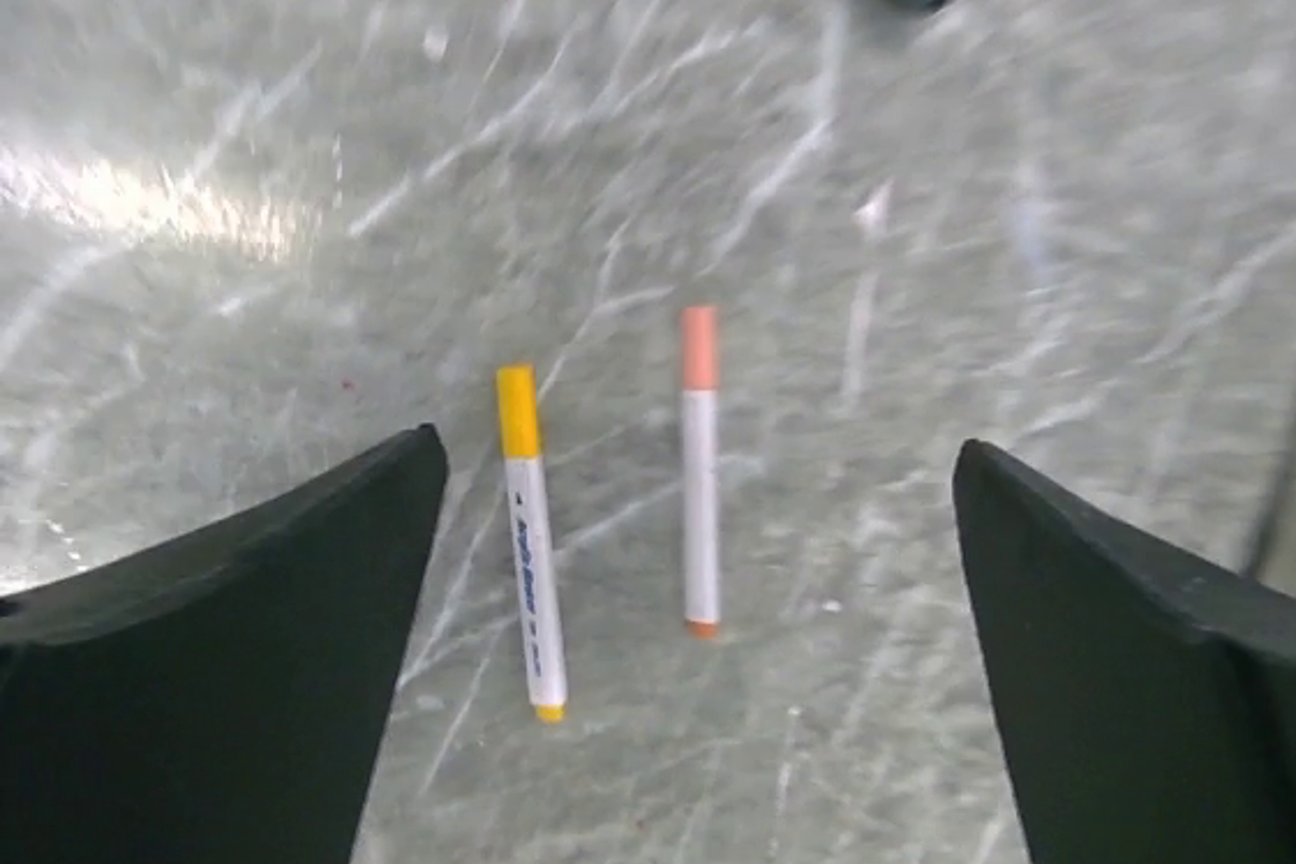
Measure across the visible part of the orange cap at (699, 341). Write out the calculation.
Real size ≈ 3.0 cm
Edges: (699, 306), (699, 389)
Apparent size = 389 - 306 = 83 px
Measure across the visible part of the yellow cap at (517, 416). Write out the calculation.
Real size ≈ 3.1 cm
Edges: (513, 366), (522, 458)
Apparent size = sqrt((522 - 513)^2 + (458 - 366)^2) = 92 px
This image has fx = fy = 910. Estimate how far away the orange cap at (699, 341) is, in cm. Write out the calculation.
Depth = focal length * real size / apparent size = 910 * 3.0 / 83 = 32.9 cm
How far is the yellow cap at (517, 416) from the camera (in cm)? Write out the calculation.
Depth = focal length * real size / apparent size = 910 * 3.1 / 92 = 30.7 cm
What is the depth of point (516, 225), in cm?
30.4
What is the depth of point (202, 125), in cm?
26.1
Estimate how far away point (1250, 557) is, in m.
0.490
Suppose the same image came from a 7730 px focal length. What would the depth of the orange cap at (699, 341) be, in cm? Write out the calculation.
Depth = focal length * real size / apparent size = 7730 * 3.0 / 83 = 279.4 cm
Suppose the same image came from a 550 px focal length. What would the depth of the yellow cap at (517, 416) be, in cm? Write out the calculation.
Depth = focal length * real size / apparent size = 550 * 3.1 / 92 = 18.5 cm
